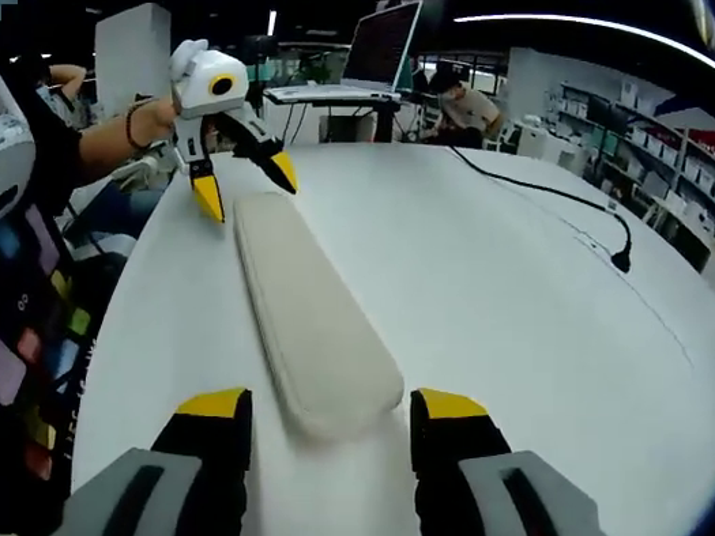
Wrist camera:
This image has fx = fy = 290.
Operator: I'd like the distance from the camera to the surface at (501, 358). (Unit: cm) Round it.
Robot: 17 centimetres
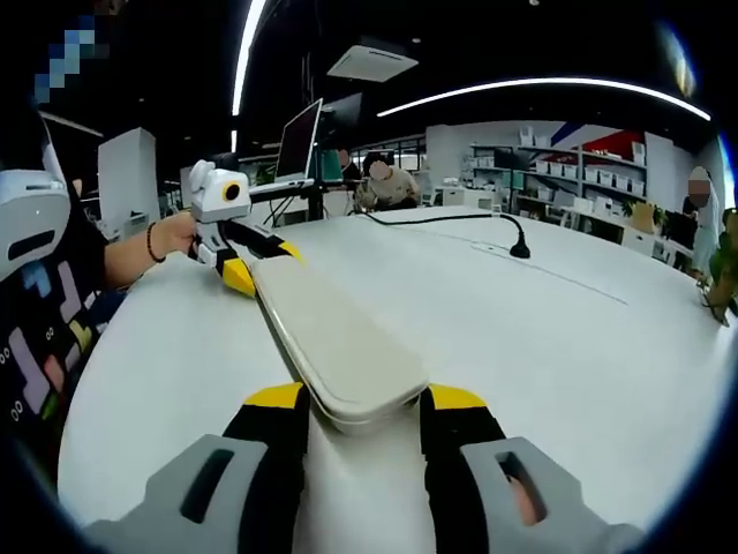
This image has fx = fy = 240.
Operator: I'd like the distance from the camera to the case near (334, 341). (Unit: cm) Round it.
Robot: 13 centimetres
